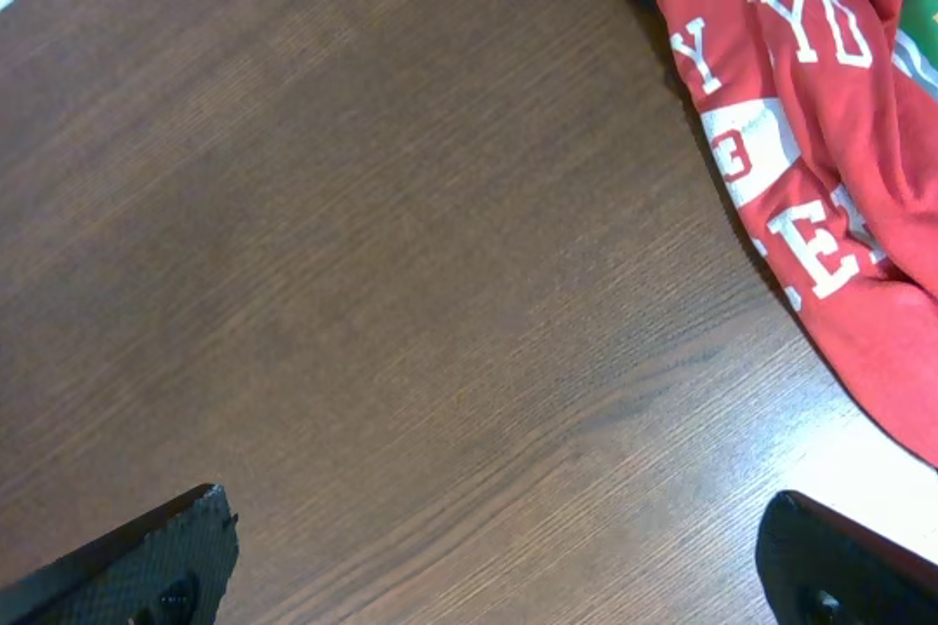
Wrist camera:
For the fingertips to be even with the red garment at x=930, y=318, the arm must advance 19.8 centimeters.
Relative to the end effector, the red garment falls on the right.
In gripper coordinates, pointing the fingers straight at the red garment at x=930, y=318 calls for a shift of 23.0 centimeters to the right and 5.6 centimeters down.
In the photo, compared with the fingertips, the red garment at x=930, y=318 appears higher.
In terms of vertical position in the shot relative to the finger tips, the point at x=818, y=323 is further up.
